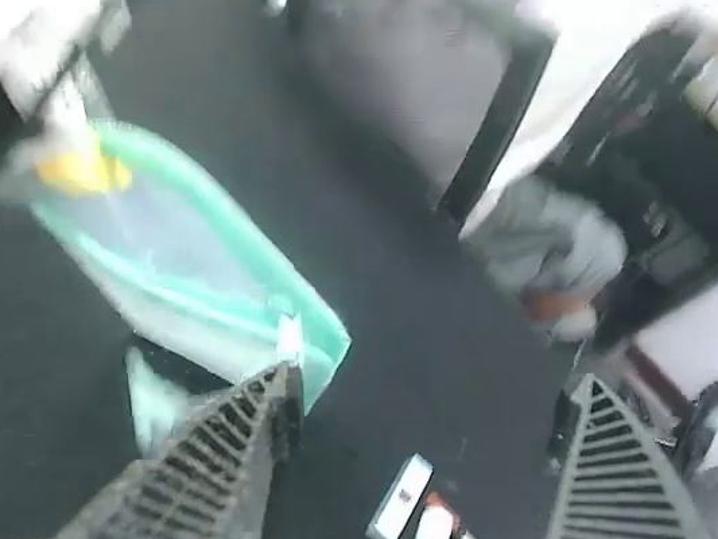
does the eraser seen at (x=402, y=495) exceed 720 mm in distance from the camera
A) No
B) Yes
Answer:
A
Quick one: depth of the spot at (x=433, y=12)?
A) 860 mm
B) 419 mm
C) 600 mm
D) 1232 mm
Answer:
C
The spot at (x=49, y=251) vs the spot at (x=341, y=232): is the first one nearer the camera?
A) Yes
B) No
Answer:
A
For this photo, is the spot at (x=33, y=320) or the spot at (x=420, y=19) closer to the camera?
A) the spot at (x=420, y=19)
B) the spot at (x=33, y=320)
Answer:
B
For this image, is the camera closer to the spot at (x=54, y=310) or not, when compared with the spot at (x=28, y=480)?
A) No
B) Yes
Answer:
A
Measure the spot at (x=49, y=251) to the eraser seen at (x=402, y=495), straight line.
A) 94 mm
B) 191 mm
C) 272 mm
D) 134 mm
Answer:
C
